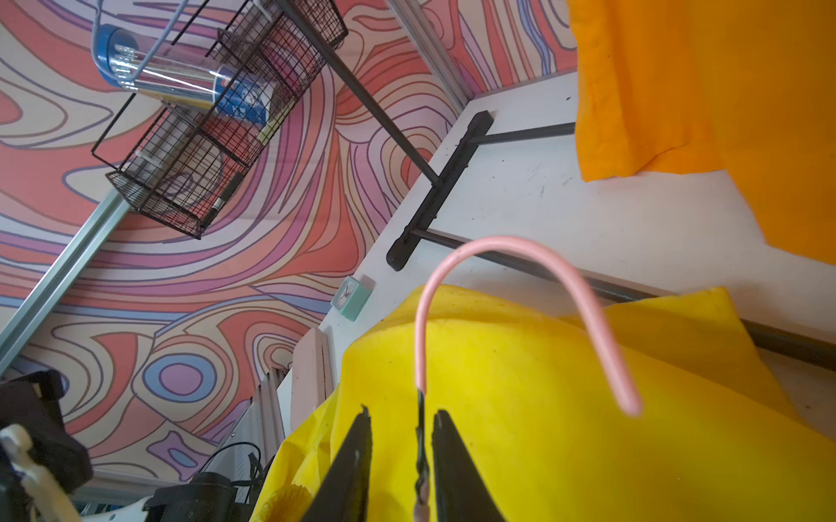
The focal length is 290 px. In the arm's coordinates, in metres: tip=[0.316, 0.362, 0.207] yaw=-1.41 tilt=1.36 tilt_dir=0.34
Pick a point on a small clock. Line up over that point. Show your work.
Small clock: pixel (351, 294)
Where the gripper would land: (588, 517)
Gap right in the image: about -0.258 m
Gap up in the image: about 0.307 m
Image right, in the arm's axes = (cos(yaw), sin(yaw)) = (cos(-1.41), sin(-1.41)) = (0.160, -0.987)
Image up, in the arm's axes = (-sin(yaw), cos(yaw)) = (0.987, 0.160)
Move = gap right * image right + gap up * image up = -0.258 * (0.160, -0.987) + 0.307 * (0.987, 0.160) = (0.262, 0.304) m
Target = tip + move = (0.316, 0.362) + (0.262, 0.304) = (0.578, 0.666) m
Length of the move = sqrt(0.262^2 + 0.304^2) = 0.401 m
Lined up before moving (within 0.02 m)? 0.401 >= 0.02, so no
